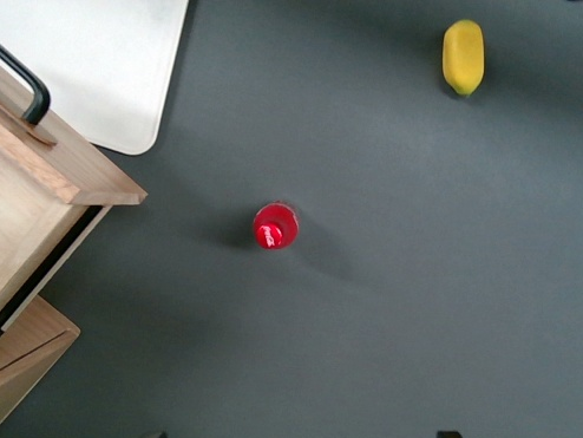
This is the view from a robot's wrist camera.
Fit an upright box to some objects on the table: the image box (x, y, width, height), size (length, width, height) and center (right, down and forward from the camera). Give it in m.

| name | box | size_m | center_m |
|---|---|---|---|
| red bottle | [253, 202, 46, 47] | [0.048, 0.039, 0.187] | [-0.015, 0.000, 0.558] |
| yellow block | [443, 20, 41, 76] | [0.082, 0.045, 0.041] | [0.216, -0.203, 0.599] |

